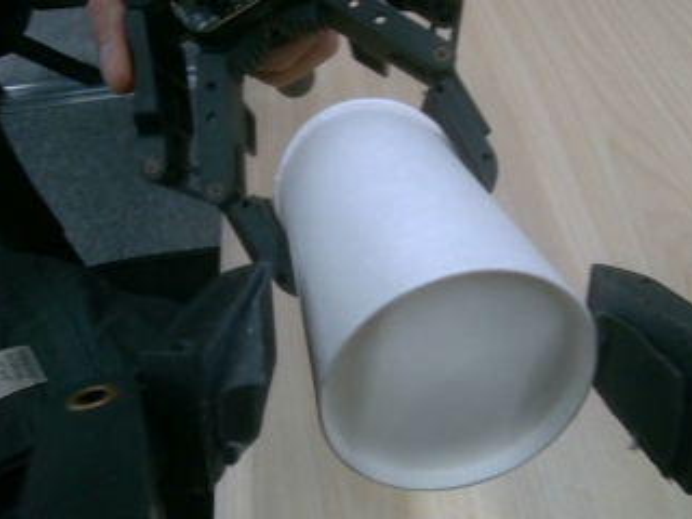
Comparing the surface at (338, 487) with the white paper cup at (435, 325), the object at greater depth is the surface at (338, 487).
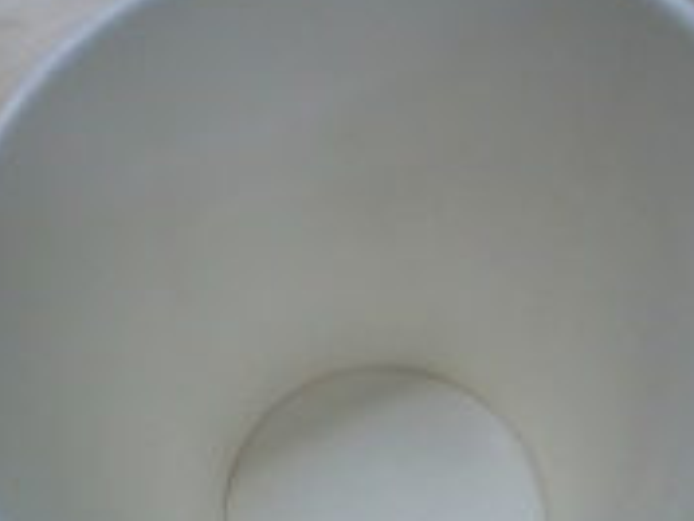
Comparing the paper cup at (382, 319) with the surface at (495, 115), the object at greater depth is the paper cup at (382, 319).
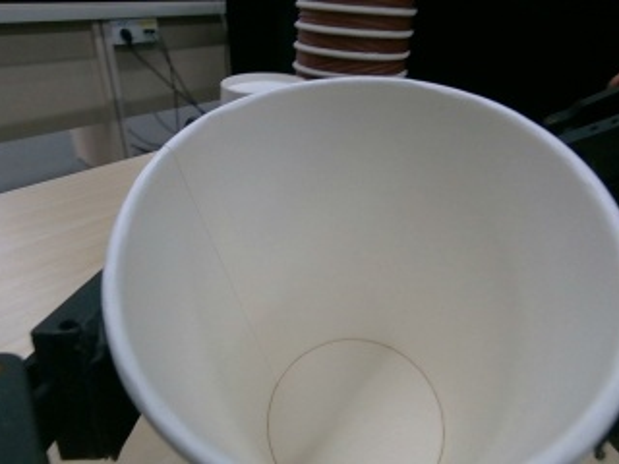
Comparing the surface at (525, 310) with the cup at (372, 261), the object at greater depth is the cup at (372, 261).
